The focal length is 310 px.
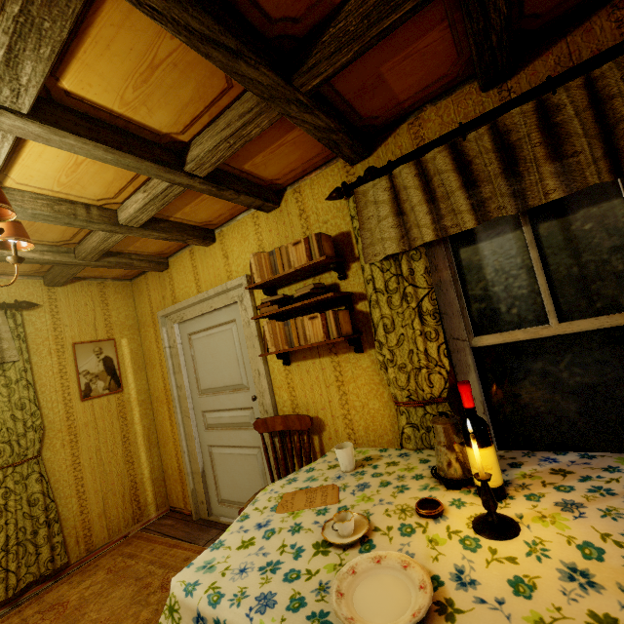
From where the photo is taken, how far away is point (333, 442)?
242cm

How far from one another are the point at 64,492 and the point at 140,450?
757 millimetres

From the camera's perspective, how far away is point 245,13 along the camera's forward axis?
119 cm

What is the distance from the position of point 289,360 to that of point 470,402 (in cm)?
156

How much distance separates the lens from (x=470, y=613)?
818 millimetres

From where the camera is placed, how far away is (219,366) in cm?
322

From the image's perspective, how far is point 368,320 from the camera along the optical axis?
2.21m

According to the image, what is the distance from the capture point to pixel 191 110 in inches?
62.4

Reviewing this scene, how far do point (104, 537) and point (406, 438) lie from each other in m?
3.40

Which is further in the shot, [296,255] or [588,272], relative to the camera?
[296,255]

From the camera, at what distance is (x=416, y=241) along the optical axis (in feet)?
5.84

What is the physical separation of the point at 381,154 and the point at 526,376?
1.64 meters

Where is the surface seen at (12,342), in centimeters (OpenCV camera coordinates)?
(-276, 28, 287)

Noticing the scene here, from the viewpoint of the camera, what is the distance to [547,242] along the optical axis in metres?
1.67

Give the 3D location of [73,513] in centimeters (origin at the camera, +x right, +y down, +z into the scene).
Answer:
(-235, 199, 308)

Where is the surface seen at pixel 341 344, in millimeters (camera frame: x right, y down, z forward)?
(223, 245, 2338)

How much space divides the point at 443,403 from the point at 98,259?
3192 millimetres

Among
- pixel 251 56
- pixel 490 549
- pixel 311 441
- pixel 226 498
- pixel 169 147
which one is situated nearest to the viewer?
pixel 490 549

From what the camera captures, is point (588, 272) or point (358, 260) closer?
point (588, 272)

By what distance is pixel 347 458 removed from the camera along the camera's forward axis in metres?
1.80

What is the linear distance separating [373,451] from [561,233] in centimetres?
164

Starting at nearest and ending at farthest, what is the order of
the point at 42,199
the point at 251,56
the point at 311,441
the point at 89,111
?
1. the point at 251,56
2. the point at 89,111
3. the point at 42,199
4. the point at 311,441

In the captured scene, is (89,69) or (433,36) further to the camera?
(433,36)
